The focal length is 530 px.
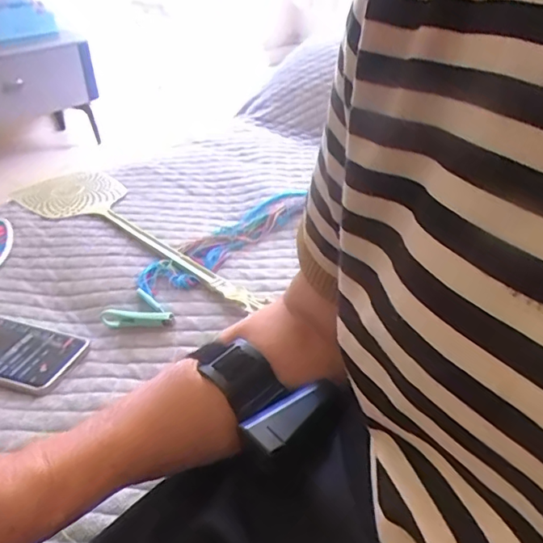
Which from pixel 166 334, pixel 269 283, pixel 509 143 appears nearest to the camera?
pixel 509 143

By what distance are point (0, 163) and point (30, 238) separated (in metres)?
1.620

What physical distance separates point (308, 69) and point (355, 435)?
3.032 feet

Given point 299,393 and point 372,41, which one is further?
point 299,393

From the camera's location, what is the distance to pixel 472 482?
19.6 centimetres

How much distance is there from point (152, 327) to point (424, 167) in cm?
40.1

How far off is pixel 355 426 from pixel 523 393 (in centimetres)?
15.8

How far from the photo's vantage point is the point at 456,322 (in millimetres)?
178

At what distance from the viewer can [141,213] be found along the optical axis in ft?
2.538

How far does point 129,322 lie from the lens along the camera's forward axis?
55.3cm

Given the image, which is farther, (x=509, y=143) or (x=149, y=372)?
(x=149, y=372)

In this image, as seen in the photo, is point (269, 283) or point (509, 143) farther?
point (269, 283)

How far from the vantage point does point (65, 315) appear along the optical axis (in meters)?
0.596

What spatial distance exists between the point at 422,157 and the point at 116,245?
1.811 feet

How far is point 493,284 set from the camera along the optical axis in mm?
165

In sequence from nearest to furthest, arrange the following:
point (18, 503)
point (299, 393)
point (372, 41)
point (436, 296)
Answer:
point (436, 296), point (372, 41), point (18, 503), point (299, 393)

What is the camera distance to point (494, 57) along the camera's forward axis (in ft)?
0.574

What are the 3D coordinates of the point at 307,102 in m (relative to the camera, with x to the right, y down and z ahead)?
(0.070, -0.329, 1.034)

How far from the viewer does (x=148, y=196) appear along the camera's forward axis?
825mm

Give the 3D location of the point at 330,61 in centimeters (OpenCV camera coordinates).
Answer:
(12.1, -42.7, 108.1)

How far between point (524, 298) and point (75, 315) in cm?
53.2

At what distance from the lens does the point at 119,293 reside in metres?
0.606

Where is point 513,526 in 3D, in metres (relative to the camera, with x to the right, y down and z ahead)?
(0.082, 0.086, 0.180)
